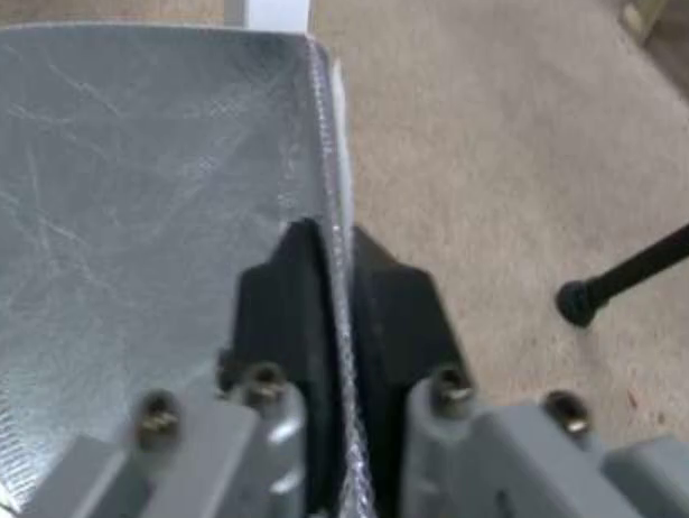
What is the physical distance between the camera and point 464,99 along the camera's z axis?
0.653 m

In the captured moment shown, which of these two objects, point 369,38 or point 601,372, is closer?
point 601,372

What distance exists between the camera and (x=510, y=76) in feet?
2.301

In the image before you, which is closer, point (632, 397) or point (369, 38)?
point (632, 397)

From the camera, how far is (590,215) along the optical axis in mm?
565

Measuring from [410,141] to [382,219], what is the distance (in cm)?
10.7

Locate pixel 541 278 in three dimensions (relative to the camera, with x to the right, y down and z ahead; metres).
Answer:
(0.169, 0.013, 0.501)

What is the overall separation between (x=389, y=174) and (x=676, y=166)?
0.337 m

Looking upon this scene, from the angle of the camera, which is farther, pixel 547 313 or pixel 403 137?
pixel 403 137

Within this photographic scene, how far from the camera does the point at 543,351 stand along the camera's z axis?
1.495 feet

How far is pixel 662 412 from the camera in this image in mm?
445

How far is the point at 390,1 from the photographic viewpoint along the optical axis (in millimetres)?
772

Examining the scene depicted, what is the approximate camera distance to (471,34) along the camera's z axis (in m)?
0.752

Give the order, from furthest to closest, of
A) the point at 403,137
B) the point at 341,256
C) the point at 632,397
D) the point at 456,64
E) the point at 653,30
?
the point at 653,30
the point at 456,64
the point at 403,137
the point at 632,397
the point at 341,256

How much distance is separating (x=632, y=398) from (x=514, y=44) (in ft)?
1.407

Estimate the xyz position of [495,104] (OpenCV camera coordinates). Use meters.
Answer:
(0.173, -0.134, 0.657)

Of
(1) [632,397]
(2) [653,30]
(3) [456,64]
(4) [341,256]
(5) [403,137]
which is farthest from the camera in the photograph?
(2) [653,30]

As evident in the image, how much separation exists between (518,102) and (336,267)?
1.966 feet

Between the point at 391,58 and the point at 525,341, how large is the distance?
0.340 metres

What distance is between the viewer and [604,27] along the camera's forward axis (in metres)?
0.830

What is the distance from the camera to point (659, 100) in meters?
0.731

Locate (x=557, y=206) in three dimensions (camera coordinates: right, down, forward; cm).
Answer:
(20.6, -3.8, 56.4)

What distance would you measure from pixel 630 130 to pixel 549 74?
4.15 inches
